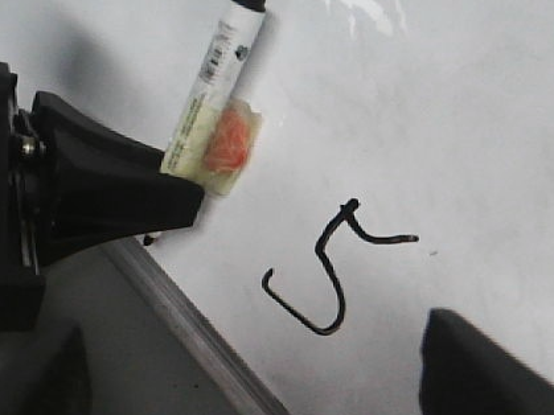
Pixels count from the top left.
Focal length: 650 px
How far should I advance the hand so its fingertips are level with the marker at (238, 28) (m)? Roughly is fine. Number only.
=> 0.17
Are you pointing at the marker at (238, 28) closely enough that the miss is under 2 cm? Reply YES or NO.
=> NO.
